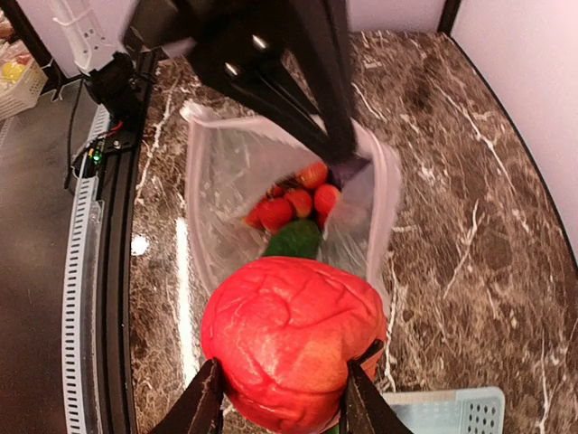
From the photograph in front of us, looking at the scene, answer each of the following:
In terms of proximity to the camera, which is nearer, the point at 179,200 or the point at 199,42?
the point at 199,42

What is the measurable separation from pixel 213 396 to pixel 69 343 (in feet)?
1.41

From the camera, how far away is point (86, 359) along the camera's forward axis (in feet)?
1.15

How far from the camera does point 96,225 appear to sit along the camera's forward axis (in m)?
0.44

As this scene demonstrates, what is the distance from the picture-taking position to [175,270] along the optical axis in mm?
401

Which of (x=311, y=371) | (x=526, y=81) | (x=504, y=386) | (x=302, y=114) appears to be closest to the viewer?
(x=311, y=371)

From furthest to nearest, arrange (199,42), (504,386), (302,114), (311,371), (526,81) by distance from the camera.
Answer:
(526,81) → (504,386) → (302,114) → (199,42) → (311,371)

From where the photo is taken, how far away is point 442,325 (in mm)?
347

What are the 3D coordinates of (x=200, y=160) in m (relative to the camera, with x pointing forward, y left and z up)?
(0.209, 0.056, 0.040)

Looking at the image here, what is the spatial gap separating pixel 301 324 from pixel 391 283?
0.33 metres

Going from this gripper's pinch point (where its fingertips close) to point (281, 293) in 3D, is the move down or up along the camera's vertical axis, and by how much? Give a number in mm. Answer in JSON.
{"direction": "up", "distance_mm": 29}

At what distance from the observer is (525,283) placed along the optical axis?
1.163 feet

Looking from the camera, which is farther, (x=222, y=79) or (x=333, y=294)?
(x=222, y=79)

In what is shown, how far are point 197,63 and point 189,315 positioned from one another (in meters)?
0.33

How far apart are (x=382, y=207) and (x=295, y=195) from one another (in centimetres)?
23.3

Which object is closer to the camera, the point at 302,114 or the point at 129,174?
the point at 302,114

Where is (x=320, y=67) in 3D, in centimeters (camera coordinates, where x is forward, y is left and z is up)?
(10.6, -1.5, 5.6)

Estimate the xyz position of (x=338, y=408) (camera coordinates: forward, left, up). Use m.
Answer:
(0.080, -0.017, -0.058)

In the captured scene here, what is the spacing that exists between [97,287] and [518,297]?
2.026 ft

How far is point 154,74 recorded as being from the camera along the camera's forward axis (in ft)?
1.93

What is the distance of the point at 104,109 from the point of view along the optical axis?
55.4 centimetres

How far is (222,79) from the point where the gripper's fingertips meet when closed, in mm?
120

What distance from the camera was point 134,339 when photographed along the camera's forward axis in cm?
36.3

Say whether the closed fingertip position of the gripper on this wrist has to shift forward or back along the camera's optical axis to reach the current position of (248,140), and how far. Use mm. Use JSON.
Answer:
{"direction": "forward", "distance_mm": 94}

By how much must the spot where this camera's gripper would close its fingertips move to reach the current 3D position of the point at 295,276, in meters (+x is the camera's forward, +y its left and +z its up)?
(0.003, -0.005, 0.033)

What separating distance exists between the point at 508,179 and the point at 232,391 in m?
0.54

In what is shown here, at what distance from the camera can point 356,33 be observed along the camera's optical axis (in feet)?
1.98
